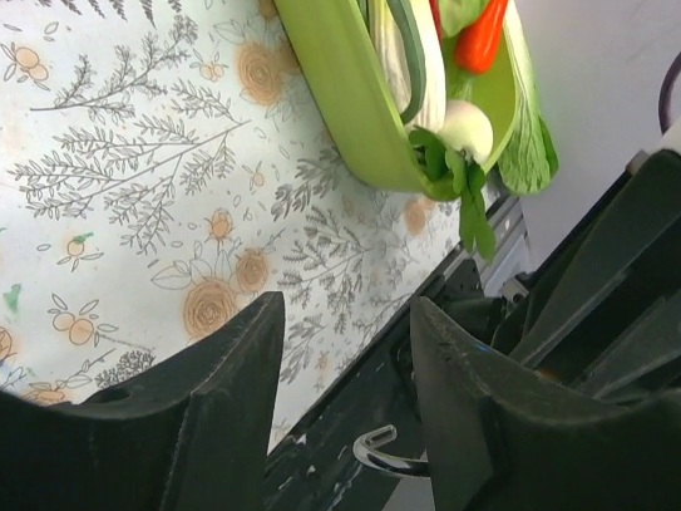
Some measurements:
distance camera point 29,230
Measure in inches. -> 9.1 inches
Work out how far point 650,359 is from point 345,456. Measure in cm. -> 28.8 centimetres
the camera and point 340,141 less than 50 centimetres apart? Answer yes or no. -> yes
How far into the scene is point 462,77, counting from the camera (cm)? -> 52.1 centimetres
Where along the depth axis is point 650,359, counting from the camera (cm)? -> 15.7 centimetres
